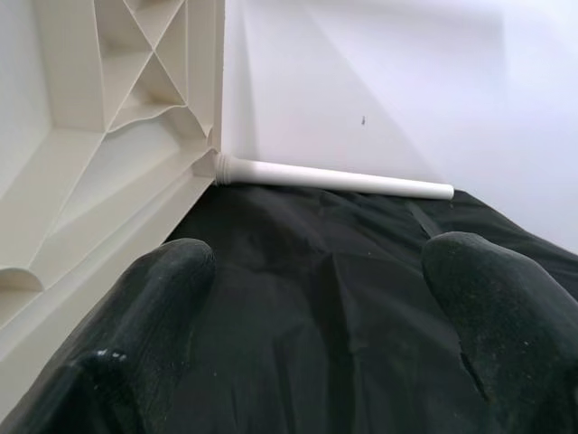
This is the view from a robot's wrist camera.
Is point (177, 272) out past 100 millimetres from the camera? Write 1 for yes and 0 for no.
0
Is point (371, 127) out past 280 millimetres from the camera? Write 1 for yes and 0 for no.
1
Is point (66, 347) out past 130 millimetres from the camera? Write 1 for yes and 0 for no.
0
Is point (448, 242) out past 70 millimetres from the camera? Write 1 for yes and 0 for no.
1
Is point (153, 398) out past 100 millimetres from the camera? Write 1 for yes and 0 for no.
0
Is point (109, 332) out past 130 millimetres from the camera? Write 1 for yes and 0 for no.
0
